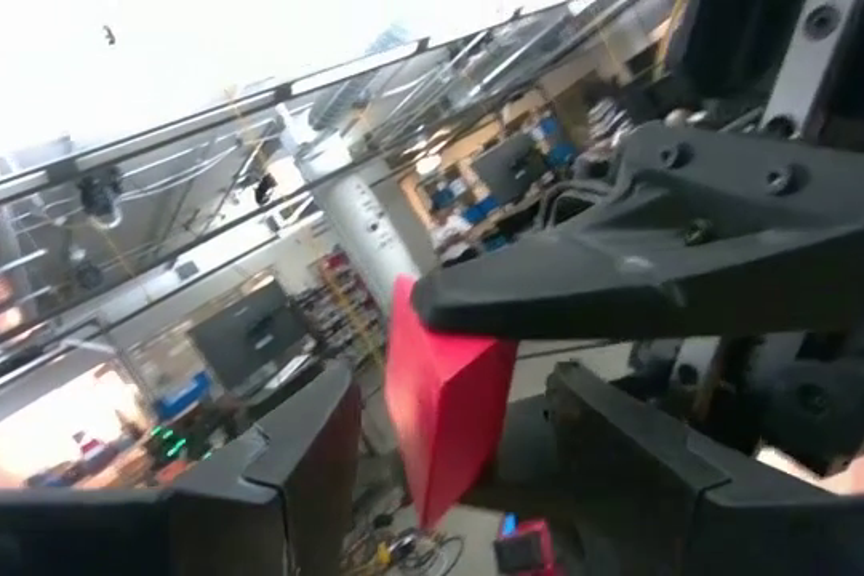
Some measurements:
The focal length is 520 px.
Q1. the red block at (447, 370) less than 0.02 m from the end effector fingertips
True or false?
A1. false

